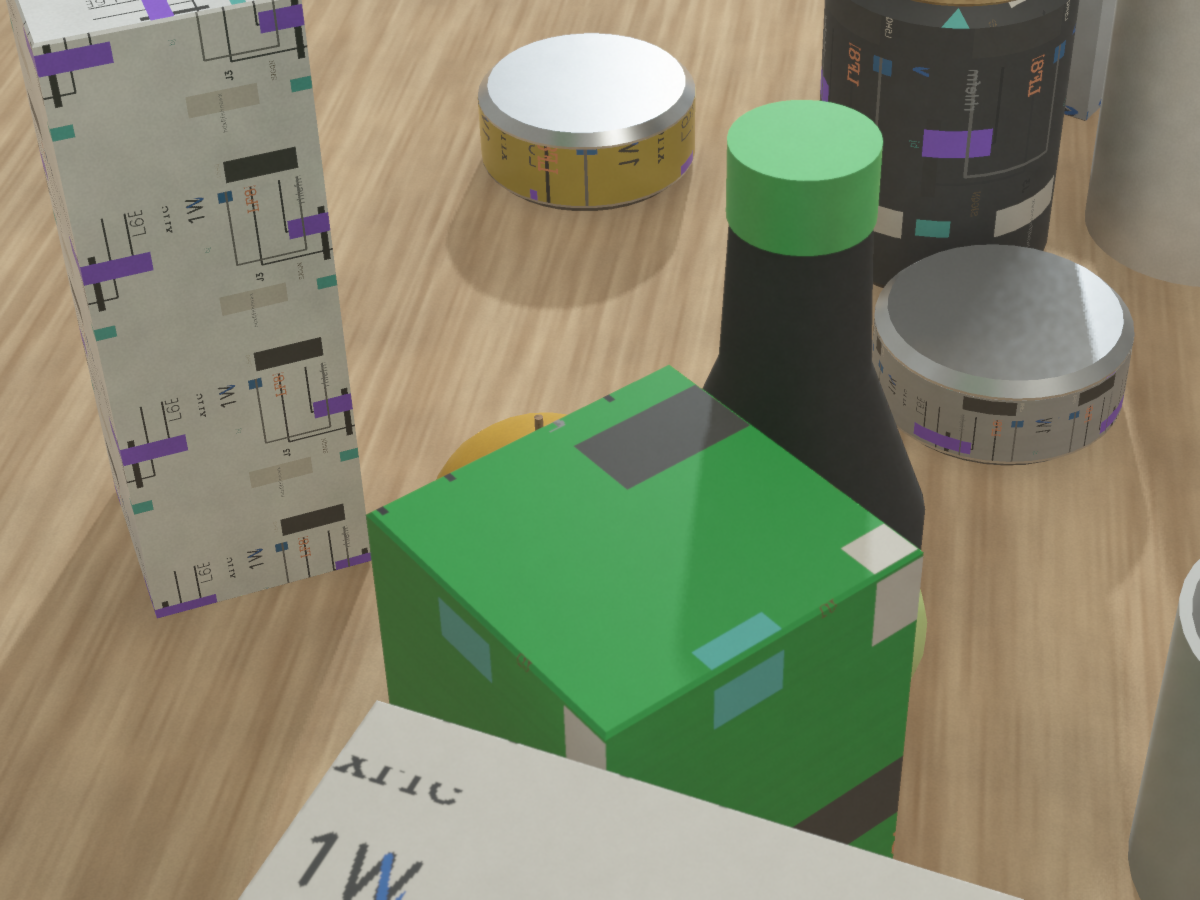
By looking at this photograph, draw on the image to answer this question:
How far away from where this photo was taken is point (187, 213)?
559 mm

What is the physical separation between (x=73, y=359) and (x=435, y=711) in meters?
0.395

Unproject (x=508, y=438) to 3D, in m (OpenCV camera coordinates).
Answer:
(-0.026, -0.003, 0.601)

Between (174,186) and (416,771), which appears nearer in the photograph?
(416,771)

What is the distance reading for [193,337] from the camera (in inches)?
22.95

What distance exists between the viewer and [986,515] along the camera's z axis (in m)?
0.668

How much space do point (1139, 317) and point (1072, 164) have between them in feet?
0.338

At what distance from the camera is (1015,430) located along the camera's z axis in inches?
26.44

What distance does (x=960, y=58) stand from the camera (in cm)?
69.2

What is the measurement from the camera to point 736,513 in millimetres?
374

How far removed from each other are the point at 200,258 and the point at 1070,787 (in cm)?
27.9

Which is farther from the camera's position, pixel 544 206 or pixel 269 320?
pixel 544 206

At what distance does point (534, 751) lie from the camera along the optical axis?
1.022 feet

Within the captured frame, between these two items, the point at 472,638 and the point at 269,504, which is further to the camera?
the point at 269,504

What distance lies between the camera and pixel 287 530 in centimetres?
63.7

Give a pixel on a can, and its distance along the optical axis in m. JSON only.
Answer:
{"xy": [587, 122], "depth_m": 0.793}

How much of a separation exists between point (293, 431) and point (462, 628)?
26.4 cm

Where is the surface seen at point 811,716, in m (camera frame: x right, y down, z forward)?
(0.037, 0.047, 0.370)
